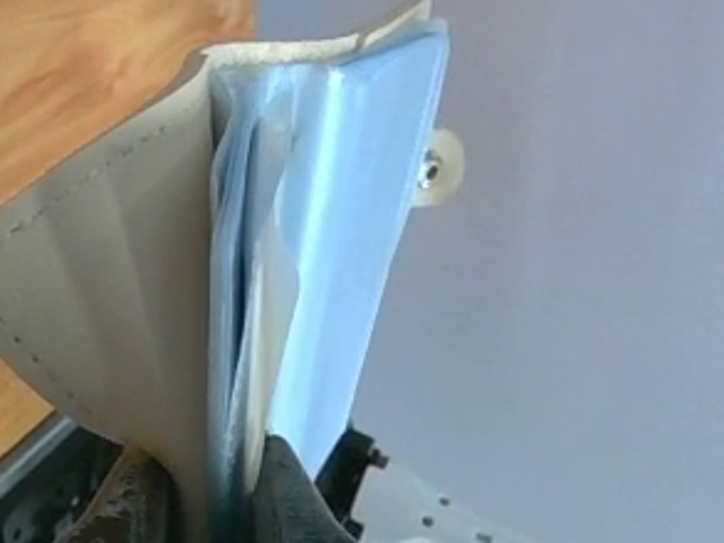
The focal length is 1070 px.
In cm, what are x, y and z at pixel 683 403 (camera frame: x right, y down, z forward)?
(22.8, 9.6, 80.0)

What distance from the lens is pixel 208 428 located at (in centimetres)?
12.6

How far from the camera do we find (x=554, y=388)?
2.711ft

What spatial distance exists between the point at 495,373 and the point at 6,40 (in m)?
0.493

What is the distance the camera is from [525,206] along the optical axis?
2.554ft

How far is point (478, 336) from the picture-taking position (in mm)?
827

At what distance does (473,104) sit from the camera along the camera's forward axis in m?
0.761

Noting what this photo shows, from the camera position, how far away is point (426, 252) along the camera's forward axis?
812 mm

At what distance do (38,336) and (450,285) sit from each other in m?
0.697

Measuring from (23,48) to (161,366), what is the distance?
0.380m

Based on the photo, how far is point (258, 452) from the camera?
0.425 ft

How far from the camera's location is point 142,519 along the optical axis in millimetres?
105

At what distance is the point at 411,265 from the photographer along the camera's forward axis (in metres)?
0.820

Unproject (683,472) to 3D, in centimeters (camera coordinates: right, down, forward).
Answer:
(23.4, 15.0, 82.1)

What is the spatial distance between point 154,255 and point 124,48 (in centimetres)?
45.8

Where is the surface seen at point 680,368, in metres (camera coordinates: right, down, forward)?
(0.223, 0.071, 0.792)
